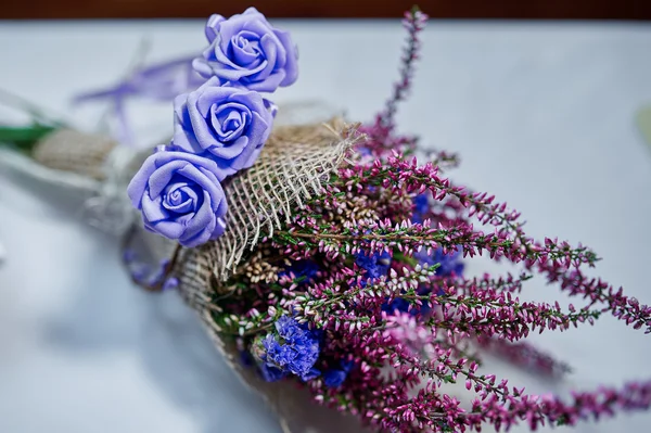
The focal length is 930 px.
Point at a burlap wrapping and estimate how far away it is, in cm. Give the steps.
Location: (265, 199)
Endpoints: (182, 292), (336, 118)
Apparent size = sqrt((336 - 182)^2 + (292 - 118)^2) = 232 px
Physical size: about 8.6 cm
Depth = focal length * physical size / apparent size = 930 * 8.6 / 232 = 34.5 cm
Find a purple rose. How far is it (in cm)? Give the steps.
Location: (249, 52)
Endpoints: (208, 41), (297, 66)
Apparent size = sqrt((297 - 208)^2 + (66 - 41)^2) = 92 px
Physical size: about 3.5 cm
Depth = focal length * physical size / apparent size = 930 * 3.5 / 92 = 35.4 cm
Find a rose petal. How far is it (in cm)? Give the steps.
Location: (200, 224)
Endpoints: (188, 245), (209, 196)
Apparent size = sqrt((209 - 188)^2 + (245 - 196)^2) = 53 px
Physical size: about 1.9 cm
Depth = focal length * physical size / apparent size = 930 * 1.9 / 53 = 33.3 cm
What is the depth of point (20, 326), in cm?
41.8
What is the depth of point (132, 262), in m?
0.426
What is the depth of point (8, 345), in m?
0.411
